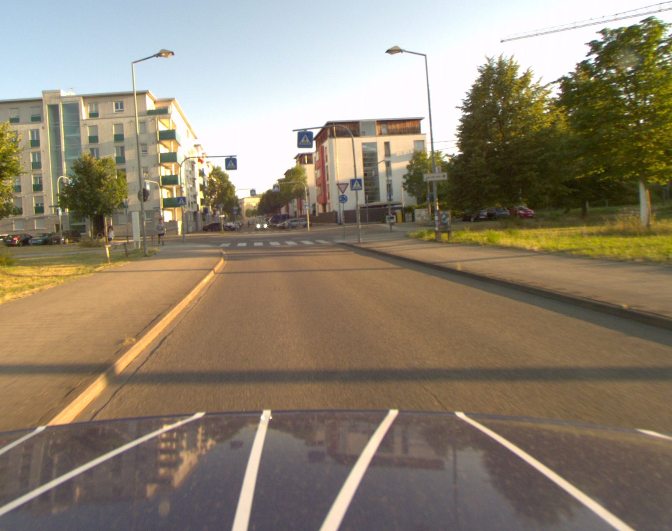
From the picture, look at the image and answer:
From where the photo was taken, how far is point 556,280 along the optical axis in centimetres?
886

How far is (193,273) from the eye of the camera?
10.5 metres

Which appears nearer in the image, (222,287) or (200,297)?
(200,297)

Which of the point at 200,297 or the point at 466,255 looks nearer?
the point at 200,297

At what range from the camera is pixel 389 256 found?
1433cm

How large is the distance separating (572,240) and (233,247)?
15.3 m

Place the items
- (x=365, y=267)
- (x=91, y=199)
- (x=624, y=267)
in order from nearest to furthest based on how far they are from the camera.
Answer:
1. (x=624, y=267)
2. (x=365, y=267)
3. (x=91, y=199)

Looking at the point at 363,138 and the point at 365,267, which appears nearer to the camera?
the point at 365,267

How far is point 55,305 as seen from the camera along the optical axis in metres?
6.61

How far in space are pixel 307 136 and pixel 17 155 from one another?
12878 mm

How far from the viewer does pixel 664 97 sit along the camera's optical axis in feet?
51.0

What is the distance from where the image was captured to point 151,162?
42.5m

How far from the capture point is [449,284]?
366 inches

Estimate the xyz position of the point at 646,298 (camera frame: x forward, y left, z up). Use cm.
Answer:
(706, -477, -46)

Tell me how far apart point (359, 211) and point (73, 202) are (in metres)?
33.1

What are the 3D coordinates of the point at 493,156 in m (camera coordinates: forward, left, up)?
(26.58, -10.10, 7.30)

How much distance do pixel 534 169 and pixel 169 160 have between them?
124 ft

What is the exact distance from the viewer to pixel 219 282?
9.75 metres

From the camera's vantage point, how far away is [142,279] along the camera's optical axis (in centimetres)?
943

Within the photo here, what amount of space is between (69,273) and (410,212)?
41.7 m

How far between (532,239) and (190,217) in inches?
1920

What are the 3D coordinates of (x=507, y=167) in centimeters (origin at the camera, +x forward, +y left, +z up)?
(2358, -967, 579)

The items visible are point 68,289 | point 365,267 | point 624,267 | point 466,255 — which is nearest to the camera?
point 68,289
